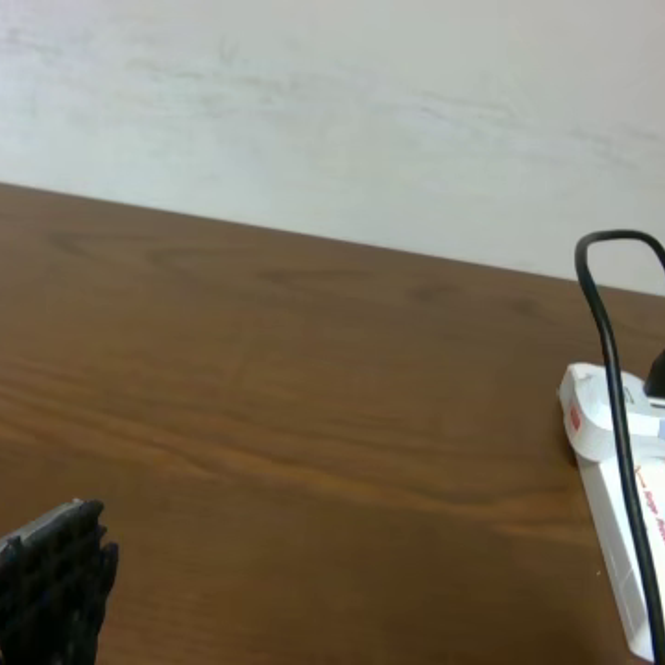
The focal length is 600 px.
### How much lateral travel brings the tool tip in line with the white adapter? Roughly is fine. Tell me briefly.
Probably 15 centimetres to the right.

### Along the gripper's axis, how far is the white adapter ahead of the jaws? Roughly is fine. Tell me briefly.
Around 21 centimetres to go.

